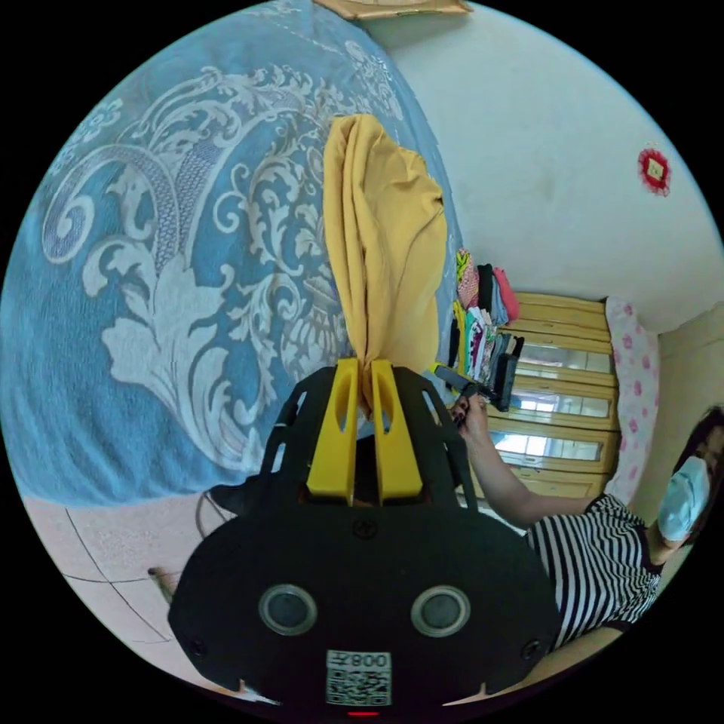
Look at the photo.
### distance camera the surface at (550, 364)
1426 mm

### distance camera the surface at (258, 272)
122 mm

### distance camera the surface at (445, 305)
752 mm

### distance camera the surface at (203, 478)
99 mm

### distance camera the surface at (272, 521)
46 mm

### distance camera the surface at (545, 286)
1378 mm

